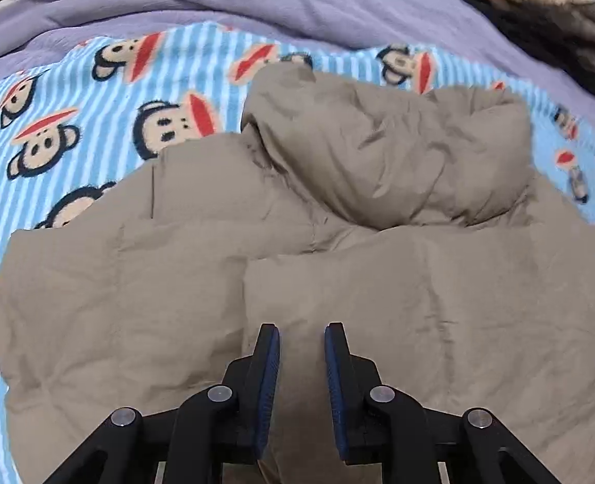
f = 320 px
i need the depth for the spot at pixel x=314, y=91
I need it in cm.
18.8cm
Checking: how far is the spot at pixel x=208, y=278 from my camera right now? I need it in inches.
5.8in
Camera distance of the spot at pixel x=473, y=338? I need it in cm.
14.6cm
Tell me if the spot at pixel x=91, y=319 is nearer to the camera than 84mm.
no
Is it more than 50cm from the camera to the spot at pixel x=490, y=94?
no
